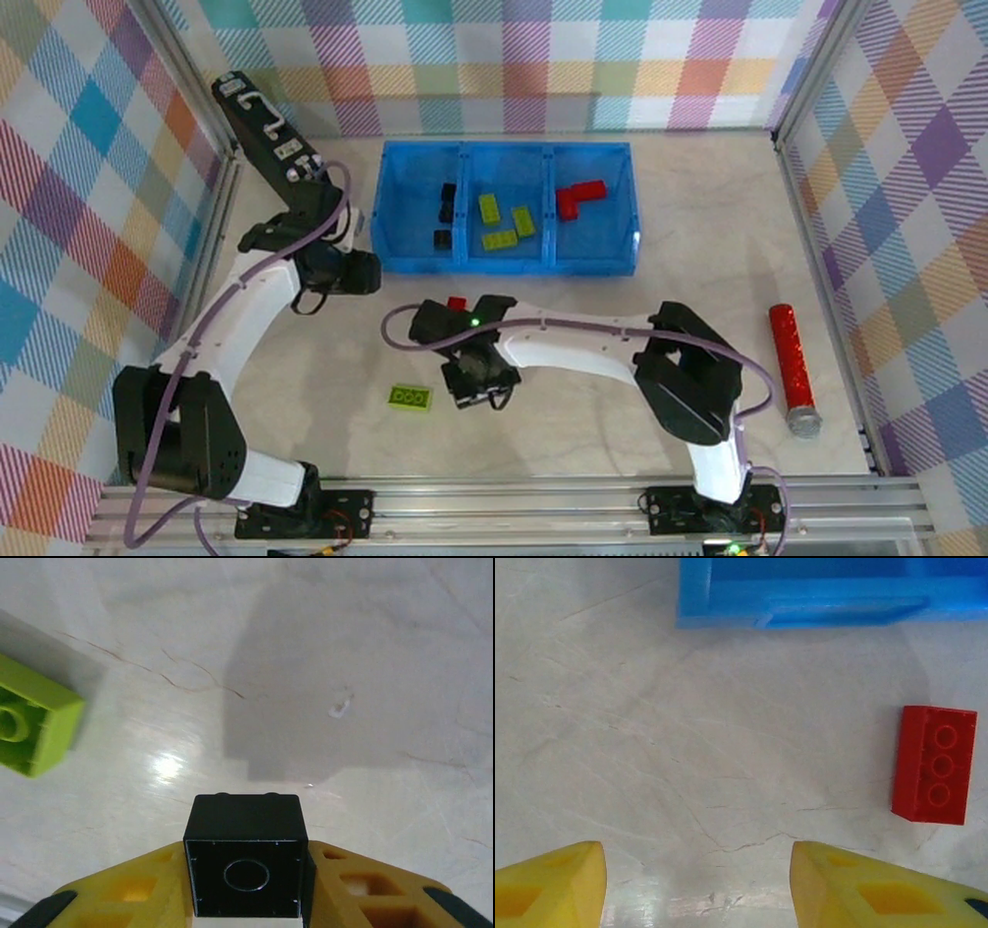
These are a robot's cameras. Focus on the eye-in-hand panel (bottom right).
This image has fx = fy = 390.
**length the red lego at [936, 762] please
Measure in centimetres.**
approximately 6.3 centimetres

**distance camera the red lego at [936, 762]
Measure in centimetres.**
approximately 21.2 centimetres

